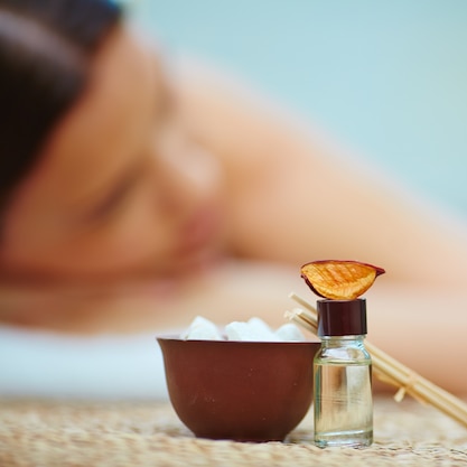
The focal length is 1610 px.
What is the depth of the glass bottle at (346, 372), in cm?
73.4
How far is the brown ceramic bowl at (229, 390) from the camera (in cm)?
74.8
